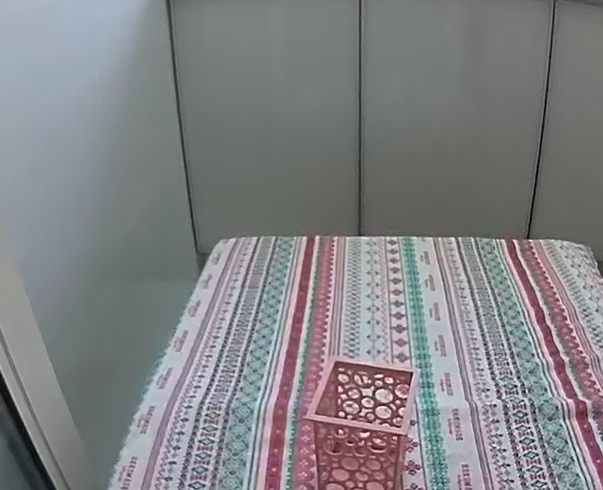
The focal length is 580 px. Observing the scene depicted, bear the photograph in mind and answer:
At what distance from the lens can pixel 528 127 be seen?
1200mm

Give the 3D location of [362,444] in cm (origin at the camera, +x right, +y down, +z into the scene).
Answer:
(4.6, 15.1, 41.9)

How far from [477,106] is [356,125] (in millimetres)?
266

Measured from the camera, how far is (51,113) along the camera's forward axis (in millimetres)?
733

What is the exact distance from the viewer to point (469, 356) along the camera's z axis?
636mm

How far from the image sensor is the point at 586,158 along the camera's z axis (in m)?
1.21

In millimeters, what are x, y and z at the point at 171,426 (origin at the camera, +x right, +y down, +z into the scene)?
(-133, 177, 550)

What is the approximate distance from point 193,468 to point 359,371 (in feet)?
0.59

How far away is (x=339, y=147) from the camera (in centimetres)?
127.7

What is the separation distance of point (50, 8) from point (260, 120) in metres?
0.62

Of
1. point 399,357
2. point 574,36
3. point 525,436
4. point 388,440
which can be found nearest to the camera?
point 388,440

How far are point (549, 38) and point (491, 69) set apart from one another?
14.9cm

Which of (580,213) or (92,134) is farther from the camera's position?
(580,213)

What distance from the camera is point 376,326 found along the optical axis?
69.8 cm

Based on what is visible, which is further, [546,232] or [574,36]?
[546,232]

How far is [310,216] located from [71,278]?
0.67 meters

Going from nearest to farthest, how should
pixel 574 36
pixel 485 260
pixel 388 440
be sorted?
1. pixel 388 440
2. pixel 485 260
3. pixel 574 36

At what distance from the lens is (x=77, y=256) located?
0.82 m

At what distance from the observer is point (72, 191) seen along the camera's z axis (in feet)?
2.65

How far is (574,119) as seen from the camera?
117.8 cm

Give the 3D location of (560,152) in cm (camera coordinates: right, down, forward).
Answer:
(57.7, -23.1, 121.8)

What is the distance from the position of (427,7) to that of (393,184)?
41.0 cm
